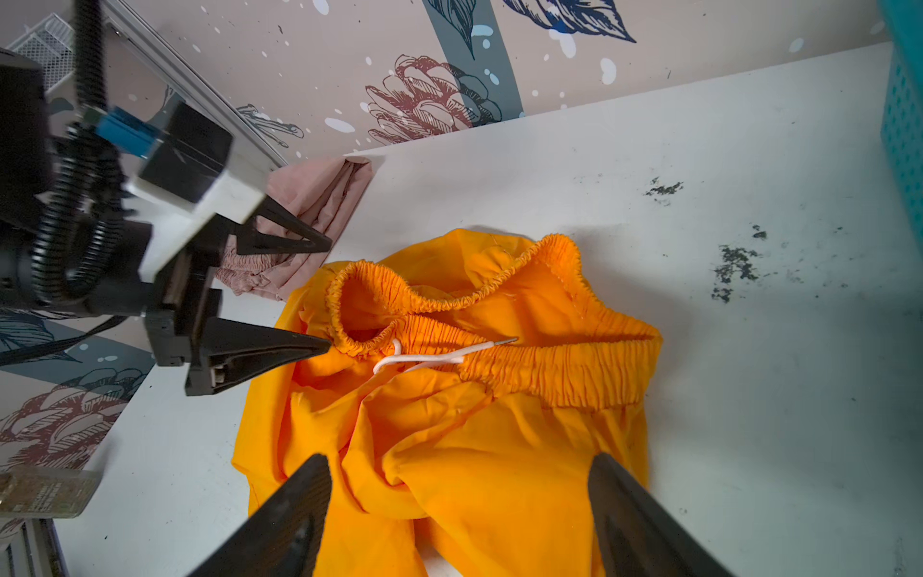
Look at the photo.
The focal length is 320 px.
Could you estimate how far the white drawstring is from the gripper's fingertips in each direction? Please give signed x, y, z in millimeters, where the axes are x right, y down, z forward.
(-4, 3, 155)
